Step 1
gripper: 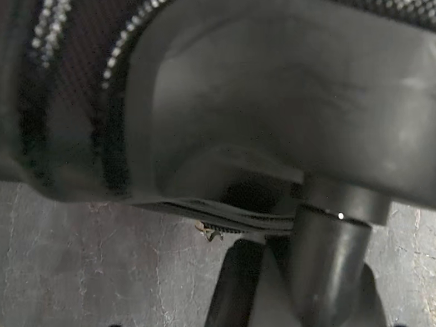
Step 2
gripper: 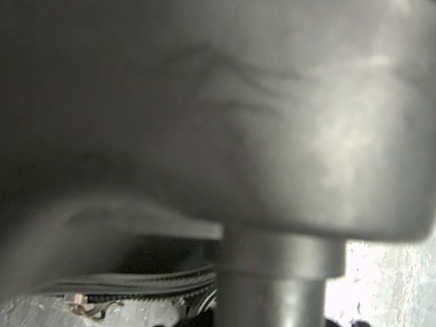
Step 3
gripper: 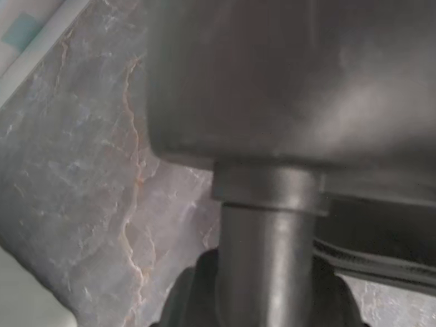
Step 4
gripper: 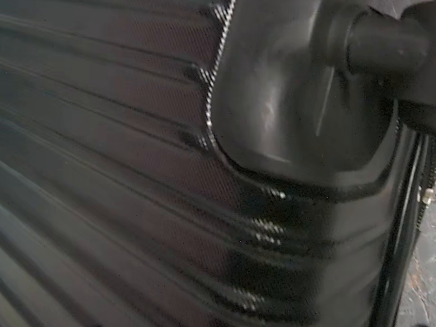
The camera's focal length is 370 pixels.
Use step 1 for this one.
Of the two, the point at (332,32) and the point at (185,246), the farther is the point at (185,246).
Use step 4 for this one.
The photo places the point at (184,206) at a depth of 125 mm.
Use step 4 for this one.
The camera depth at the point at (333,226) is 120 mm.
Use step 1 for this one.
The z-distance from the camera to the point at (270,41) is 63 mm.
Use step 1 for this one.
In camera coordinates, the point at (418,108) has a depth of 60 mm.
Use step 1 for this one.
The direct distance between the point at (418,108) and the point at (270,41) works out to 27 mm.
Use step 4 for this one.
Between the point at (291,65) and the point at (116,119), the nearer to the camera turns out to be the point at (291,65).
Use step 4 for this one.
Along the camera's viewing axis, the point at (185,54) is 123 mm out.
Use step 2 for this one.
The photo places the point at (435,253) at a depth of 262 mm.
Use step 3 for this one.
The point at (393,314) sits 229 mm from the camera.
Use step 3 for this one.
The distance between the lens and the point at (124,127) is 289 mm.
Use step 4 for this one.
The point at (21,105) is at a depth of 183 mm.
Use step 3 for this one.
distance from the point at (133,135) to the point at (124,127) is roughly 9 mm
